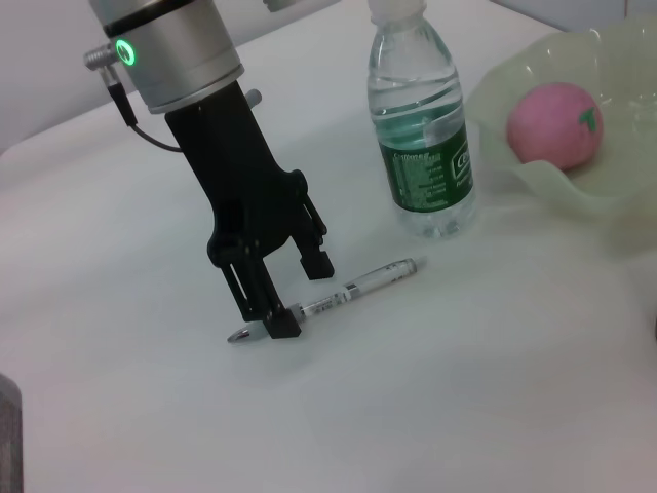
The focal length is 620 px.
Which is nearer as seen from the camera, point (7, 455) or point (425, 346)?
point (425, 346)

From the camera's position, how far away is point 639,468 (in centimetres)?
30.1

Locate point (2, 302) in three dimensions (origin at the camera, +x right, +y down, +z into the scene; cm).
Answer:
(-28.5, 4.7, 53.9)

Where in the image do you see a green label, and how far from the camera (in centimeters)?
[429,177], 41.6 centimeters

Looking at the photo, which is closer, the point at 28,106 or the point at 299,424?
the point at 299,424

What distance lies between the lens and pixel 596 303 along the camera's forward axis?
37.9 cm

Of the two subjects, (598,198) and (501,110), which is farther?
(501,110)

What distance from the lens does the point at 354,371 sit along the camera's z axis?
1.272 feet

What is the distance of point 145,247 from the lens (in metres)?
0.546

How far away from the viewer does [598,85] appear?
1.684 feet

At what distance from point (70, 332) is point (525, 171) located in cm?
35.8

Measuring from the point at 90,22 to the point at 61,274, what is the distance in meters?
0.359

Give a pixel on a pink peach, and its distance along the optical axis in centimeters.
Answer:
(554,126), 43.9 centimeters

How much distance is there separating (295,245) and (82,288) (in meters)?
0.185

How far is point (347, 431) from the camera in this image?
1.172 ft

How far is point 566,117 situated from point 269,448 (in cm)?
29.7

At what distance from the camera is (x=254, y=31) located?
0.839 m

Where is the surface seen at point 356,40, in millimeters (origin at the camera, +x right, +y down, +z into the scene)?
(26, -250, 752)

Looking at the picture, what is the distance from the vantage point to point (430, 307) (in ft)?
1.344
